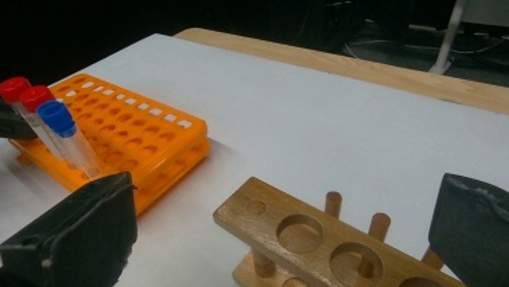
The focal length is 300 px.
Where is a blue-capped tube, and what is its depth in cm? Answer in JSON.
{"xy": [53, 113], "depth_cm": 19.3}
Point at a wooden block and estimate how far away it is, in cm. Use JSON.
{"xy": [316, 247], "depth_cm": 15.0}
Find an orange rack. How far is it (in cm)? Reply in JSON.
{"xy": [148, 141], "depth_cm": 28.4}
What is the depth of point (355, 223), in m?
0.248
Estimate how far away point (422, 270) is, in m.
0.129
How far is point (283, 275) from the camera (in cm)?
20.8
